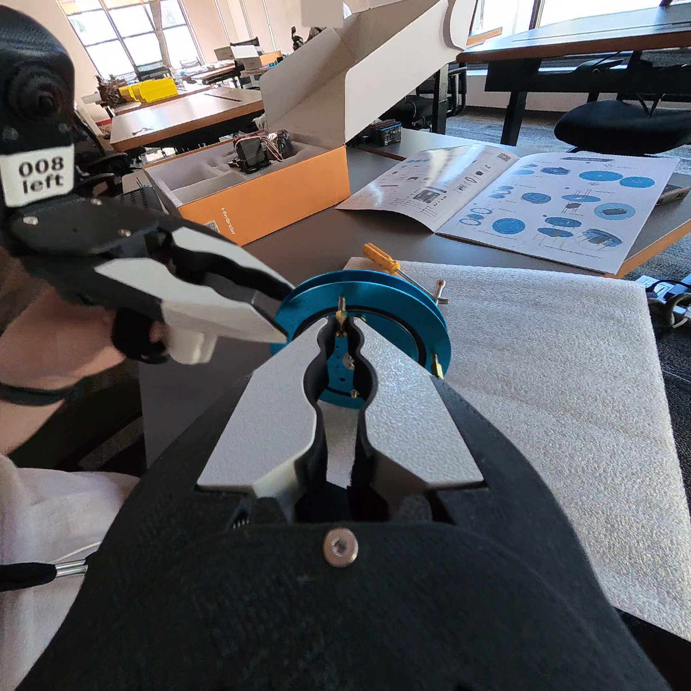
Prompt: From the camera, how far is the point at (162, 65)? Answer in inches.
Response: Approximately 118.0 in.

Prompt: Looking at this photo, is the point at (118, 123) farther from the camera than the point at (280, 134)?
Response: yes

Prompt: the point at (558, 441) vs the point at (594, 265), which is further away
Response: The more distant is the point at (594, 265).

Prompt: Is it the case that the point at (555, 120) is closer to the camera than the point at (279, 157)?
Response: no

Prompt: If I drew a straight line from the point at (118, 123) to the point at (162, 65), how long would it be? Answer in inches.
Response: approx 89.8 in

